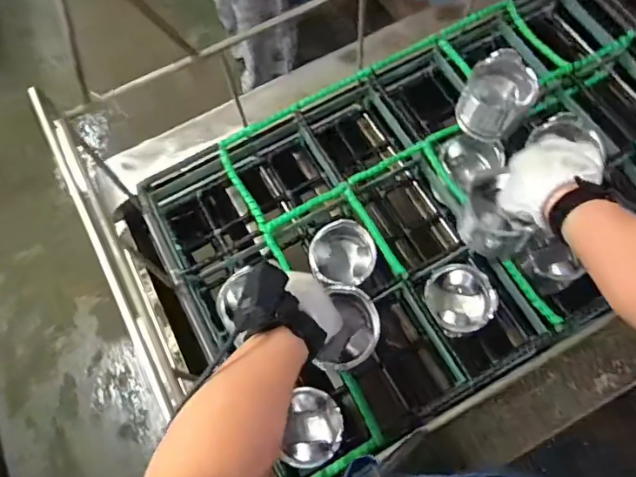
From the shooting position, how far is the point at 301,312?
461mm

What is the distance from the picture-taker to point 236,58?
1.625 metres

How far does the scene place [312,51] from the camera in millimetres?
1451

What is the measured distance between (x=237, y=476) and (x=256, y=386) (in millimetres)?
71

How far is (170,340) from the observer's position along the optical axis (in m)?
0.764

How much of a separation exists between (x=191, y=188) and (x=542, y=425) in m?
0.608

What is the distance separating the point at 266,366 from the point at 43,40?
85.70 inches

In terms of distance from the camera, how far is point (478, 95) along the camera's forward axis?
26.48 inches

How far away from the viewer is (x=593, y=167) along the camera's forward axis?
0.551 metres

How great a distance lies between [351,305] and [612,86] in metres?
0.666

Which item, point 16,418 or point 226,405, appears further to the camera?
point 16,418

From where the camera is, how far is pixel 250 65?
1.479 meters

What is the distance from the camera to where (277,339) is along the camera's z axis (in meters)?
0.432

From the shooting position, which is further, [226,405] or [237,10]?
[237,10]

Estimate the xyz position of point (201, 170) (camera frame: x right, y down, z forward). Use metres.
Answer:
(-0.184, -0.107, 0.781)

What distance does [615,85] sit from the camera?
2.914ft

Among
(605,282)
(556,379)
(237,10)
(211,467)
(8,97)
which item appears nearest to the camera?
(211,467)

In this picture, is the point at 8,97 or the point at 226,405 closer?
the point at 226,405

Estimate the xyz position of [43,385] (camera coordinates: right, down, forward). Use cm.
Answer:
(-75.9, 40.6, 137.3)

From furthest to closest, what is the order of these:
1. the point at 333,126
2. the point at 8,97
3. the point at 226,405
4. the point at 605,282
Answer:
the point at 8,97 > the point at 333,126 > the point at 605,282 > the point at 226,405

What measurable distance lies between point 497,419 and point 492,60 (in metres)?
0.485

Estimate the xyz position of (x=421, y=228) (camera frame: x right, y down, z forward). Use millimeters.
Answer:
(169, -16, 813)

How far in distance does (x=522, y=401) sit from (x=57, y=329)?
4.719ft
